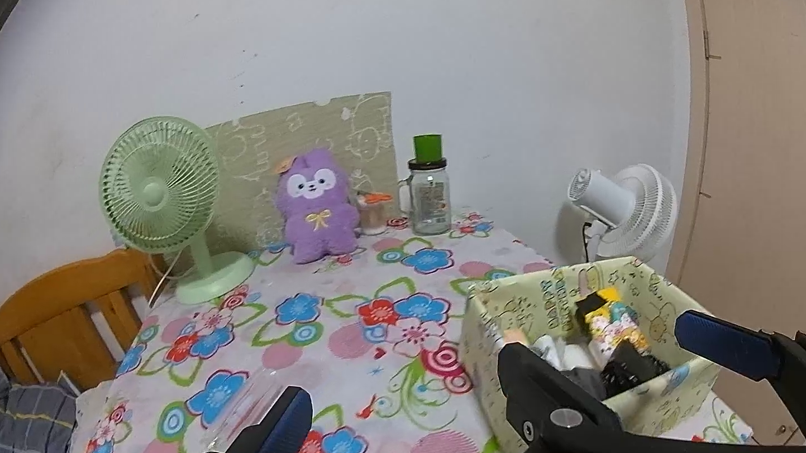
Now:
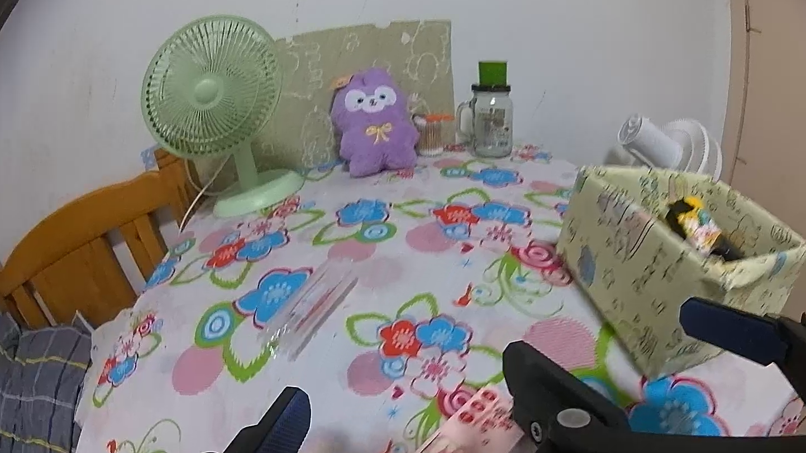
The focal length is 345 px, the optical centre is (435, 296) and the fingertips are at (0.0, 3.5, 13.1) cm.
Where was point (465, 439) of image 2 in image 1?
out of view
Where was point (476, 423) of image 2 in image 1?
out of view
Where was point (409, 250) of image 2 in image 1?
[329, 356]
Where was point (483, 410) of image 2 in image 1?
out of view
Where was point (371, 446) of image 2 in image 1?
out of view
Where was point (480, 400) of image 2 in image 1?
out of view
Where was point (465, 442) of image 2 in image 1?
out of view
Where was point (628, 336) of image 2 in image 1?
[510, 451]
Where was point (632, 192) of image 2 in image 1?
[532, 298]
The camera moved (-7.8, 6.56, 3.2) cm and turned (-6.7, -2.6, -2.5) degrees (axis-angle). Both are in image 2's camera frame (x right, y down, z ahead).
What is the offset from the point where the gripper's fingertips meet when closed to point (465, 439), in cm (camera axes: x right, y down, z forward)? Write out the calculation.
Same point in image 1: out of view, so can't triangulate
Estimated depth ≈ 17.7 cm
Right of the camera ≈ 1.6 cm
Down from the camera ≈ 7.8 cm
Offset = (right, down, depth) - fingertips = (1.6, 7.8, 17.7) - (0.0, 3.5, 13.1) = (1.6, 4.3, 4.6) cm
Is that point where the fingertips would close? no
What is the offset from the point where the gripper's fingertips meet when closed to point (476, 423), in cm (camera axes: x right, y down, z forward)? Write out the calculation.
Same point in image 1: out of view, so can't triangulate
Estimated depth ≈ 18.5 cm
Right of the camera ≈ 2.3 cm
Down from the camera ≈ 7.2 cm
Offset = (right, down, depth) - fingertips = (2.3, 7.2, 18.5) - (0.0, 3.5, 13.1) = (2.3, 3.7, 5.4) cm
Is that point where the fingertips would close? no
